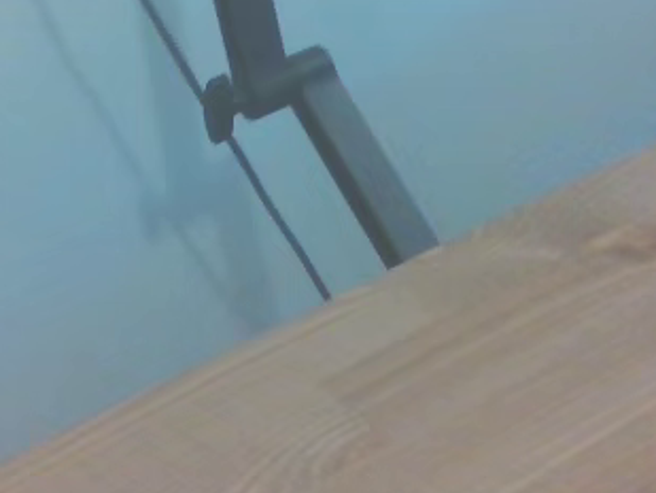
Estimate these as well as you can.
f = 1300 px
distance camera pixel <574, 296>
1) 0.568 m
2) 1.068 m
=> 1
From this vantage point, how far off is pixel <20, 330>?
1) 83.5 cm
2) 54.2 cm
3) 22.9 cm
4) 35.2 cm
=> 1
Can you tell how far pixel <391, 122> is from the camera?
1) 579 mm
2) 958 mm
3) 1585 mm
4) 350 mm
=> 2
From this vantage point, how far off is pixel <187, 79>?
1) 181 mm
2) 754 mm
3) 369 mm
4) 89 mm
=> 2
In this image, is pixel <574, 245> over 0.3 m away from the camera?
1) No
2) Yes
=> 2
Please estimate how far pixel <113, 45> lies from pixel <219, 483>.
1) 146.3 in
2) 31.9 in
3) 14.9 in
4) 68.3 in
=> 3
